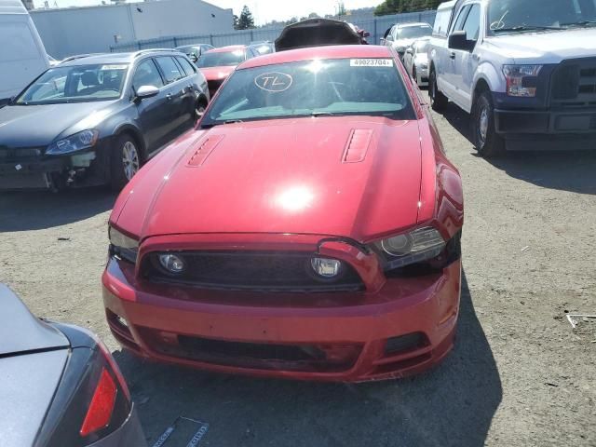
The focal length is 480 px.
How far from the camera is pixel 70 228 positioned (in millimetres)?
4875

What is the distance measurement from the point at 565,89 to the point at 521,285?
10.2 ft

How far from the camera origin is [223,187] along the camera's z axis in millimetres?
2445

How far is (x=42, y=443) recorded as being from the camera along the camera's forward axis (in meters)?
1.09

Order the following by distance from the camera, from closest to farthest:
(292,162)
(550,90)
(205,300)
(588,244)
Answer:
(205,300) < (292,162) < (588,244) < (550,90)

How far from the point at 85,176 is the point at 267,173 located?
146 inches

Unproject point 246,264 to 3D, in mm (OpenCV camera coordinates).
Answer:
(-229, 183, 2121)

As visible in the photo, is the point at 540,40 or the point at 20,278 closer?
the point at 20,278

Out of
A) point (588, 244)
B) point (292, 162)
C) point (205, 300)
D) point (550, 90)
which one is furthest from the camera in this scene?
point (550, 90)

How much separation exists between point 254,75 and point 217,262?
7.44 feet

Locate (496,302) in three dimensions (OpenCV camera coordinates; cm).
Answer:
(126, 50, 303)

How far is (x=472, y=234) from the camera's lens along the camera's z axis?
4020mm

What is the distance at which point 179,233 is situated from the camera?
216cm

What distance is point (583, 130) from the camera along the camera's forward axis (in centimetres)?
518

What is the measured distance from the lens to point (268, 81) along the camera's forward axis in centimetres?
382

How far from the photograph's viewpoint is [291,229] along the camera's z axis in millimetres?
2039

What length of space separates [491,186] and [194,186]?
12.1ft

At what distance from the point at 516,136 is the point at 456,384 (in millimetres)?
4107

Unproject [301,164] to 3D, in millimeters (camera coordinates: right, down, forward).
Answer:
(18, -320, 2594)

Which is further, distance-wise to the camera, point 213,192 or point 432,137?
point 432,137

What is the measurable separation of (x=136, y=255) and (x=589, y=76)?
5.07m

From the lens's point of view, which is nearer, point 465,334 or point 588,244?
point 465,334

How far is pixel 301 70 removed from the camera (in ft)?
12.5
